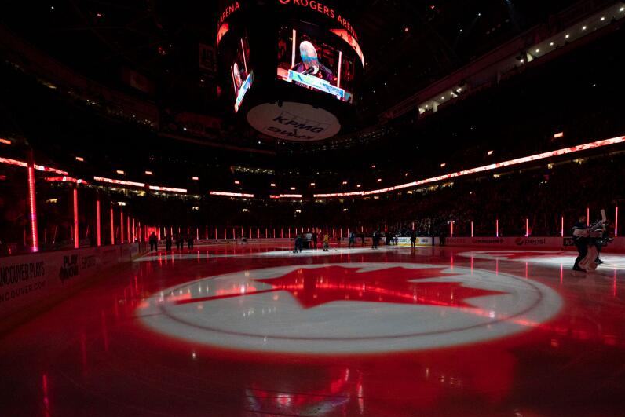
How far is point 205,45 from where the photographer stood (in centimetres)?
1986

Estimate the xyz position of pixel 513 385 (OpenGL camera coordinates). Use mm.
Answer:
(1490, -1307, -2163)

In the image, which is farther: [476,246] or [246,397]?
[476,246]

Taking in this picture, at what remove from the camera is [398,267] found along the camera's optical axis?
31.5 ft

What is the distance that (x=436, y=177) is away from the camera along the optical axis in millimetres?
35193

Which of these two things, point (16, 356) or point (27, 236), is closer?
point (16, 356)

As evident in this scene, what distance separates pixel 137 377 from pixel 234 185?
4321cm

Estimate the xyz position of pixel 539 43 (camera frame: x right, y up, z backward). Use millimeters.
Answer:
(16039, 11679, -20517)

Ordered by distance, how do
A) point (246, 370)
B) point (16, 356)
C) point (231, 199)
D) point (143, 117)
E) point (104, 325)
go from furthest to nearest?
point (231, 199)
point (143, 117)
point (104, 325)
point (16, 356)
point (246, 370)

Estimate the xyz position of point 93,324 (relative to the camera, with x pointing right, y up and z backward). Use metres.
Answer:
(-2.91, -1.55, -3.95)

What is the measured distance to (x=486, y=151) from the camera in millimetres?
30533

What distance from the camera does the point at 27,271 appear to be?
4949 millimetres

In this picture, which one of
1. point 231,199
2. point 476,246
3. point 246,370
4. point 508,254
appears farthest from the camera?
point 231,199

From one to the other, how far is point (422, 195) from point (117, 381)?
124ft

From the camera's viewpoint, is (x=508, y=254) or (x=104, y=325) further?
(x=508, y=254)

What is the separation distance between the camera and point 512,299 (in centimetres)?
483

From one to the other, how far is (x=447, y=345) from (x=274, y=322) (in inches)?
80.2

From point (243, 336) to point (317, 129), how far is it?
46.2ft

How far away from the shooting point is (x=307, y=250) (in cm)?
2217

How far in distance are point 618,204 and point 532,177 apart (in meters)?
8.47

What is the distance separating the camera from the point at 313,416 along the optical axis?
71.4 inches

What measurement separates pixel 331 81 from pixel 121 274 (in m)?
10.9

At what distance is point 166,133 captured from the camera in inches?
1290
